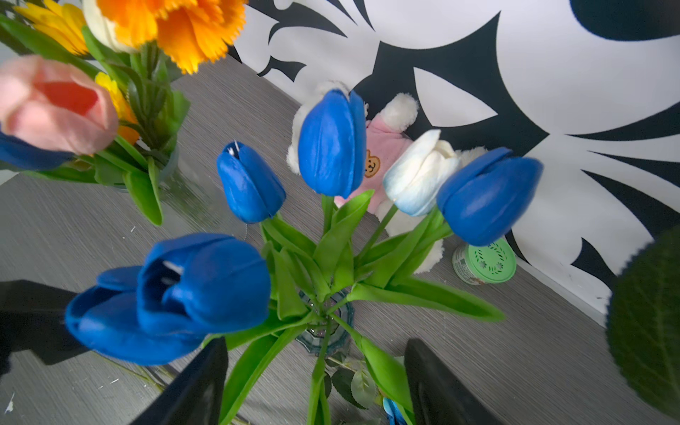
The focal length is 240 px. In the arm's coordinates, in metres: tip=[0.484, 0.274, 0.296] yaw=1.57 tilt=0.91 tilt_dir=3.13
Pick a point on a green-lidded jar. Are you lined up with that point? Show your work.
Green-lidded jar: at (482, 264)
Spot straight below the gripper: (324, 340)
Offset right in the image ≈ 0.228 m
Offset up in the image ≈ 0.095 m
Image right, in the arm's axes = (cos(yaw), sin(yaw)) = (cos(1.57), sin(1.57)) = (0.001, 1.000)
Image up, in the arm's axes = (-sin(yaw), cos(yaw)) = (-1.000, 0.001)
Move = offset right × image right + offset up × image up = 0.228 × (0.001, 1.000) + 0.095 × (-1.000, 0.001) = (-0.095, 0.228) m
Goal = tip + move = (0.484, 0.274) + (-0.095, 0.228) = (0.389, 0.502) m
Length of the move = √((-0.095)² + 0.228²) = 0.247 m
Lined up (within 0.02 m)? 0.247 ≥ 0.02, so no
